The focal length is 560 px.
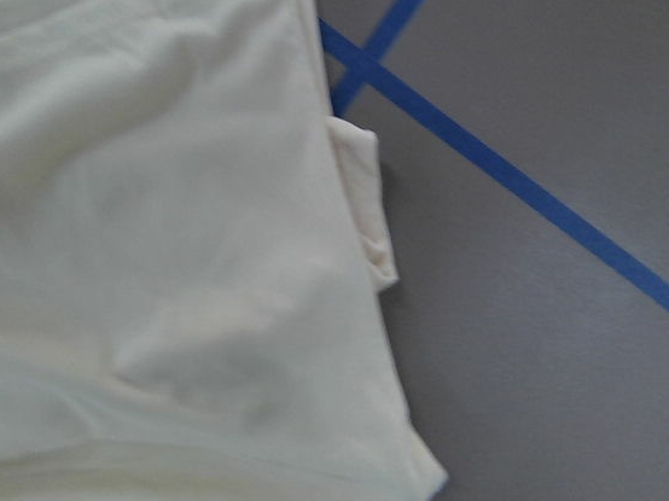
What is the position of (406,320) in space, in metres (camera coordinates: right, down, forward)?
(0.034, 0.033, 0.261)

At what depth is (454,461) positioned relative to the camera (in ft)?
0.857

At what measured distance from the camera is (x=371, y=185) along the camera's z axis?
0.241 metres

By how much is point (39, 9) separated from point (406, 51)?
0.161 metres

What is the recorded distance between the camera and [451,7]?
0.250 m

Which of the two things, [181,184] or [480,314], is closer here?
[181,184]

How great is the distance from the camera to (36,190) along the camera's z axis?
0.233 meters

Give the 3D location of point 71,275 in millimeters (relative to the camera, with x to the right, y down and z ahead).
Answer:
(-110, 11, 235)

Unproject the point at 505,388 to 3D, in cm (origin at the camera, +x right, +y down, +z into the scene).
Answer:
(8.1, 6.5, 26.5)

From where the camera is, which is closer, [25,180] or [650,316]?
[25,180]

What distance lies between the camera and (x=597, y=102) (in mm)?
253

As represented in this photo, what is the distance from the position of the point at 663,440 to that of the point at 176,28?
0.291 m

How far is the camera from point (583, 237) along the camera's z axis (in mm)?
257

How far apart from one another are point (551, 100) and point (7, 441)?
0.910ft

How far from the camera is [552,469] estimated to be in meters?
0.265

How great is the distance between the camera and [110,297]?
23.3 centimetres

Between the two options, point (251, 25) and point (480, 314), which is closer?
point (251, 25)

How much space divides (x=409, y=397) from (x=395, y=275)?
0.197 feet

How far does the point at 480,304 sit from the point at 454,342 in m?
0.021

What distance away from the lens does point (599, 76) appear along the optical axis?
0.828 ft

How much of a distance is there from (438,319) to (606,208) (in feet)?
0.305
